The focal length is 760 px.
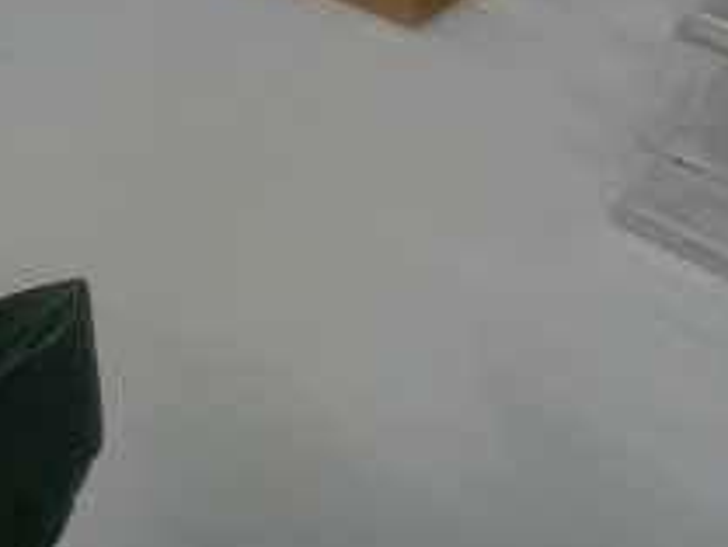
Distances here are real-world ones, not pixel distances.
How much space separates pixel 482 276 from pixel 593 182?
0.065 m

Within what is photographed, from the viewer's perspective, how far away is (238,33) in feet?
1.084

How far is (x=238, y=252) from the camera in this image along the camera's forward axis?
23.8cm

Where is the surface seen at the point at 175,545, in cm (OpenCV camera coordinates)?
(-4.2, 6.1, 17.2)

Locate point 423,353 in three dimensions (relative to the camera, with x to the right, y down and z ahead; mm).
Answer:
(17, 22, 212)

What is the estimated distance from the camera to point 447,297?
226 mm

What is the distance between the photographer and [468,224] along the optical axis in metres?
0.249

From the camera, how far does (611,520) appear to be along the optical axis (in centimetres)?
17.8

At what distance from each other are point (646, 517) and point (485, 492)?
0.126ft

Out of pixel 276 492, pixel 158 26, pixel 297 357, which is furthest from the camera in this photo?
pixel 158 26

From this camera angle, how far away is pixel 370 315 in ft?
0.724

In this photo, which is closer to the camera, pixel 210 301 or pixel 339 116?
pixel 210 301

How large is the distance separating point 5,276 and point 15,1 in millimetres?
177

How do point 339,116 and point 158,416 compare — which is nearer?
point 158,416

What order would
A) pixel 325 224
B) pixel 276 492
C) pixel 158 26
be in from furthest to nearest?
pixel 158 26 → pixel 325 224 → pixel 276 492

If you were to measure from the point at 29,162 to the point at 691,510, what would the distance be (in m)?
0.234

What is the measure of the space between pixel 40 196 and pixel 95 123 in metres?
0.042

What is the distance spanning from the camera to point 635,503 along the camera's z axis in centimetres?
18.1

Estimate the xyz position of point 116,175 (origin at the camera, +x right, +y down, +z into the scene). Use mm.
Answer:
(-85, -34, 262)

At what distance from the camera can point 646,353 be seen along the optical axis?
0.699 feet

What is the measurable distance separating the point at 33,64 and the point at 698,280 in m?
0.265

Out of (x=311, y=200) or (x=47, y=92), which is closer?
(x=311, y=200)

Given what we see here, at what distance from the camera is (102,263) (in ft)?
0.765
